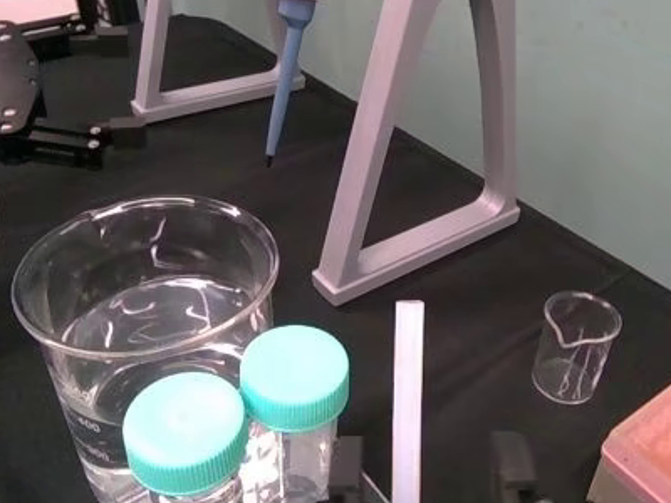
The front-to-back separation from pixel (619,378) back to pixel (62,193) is 140 mm.
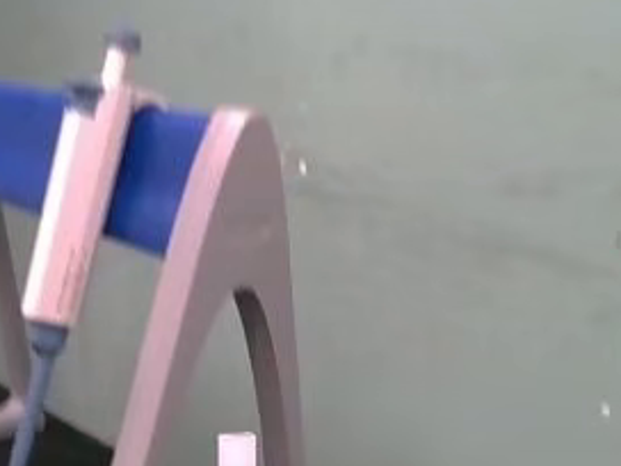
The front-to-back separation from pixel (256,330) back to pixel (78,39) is 634 mm.
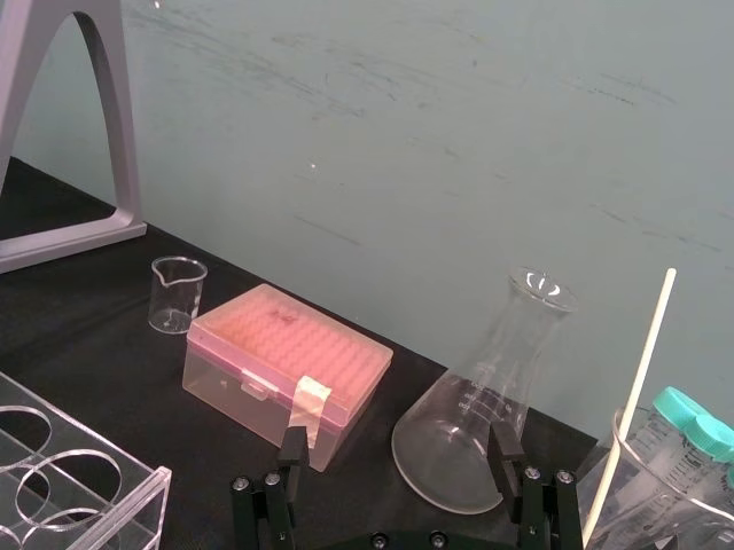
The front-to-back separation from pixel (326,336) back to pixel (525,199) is 276 mm.
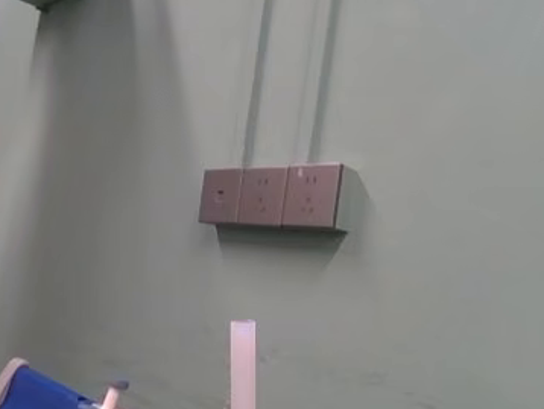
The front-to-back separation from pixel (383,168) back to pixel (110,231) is 372 mm.
